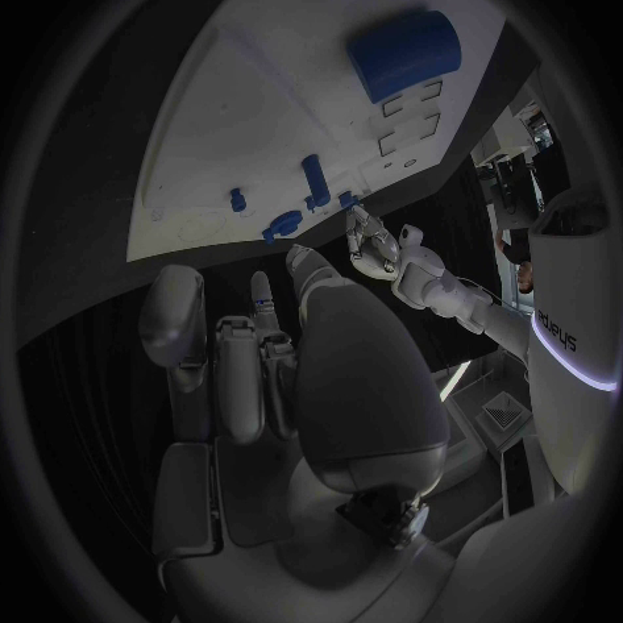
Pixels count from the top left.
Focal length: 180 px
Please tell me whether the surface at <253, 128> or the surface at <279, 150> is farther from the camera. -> surface at <279, 150>
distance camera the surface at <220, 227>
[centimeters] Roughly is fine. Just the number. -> 22
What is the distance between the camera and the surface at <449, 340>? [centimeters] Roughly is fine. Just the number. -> 115
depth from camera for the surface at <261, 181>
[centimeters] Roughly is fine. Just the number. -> 14
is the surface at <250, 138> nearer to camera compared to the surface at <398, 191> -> Yep
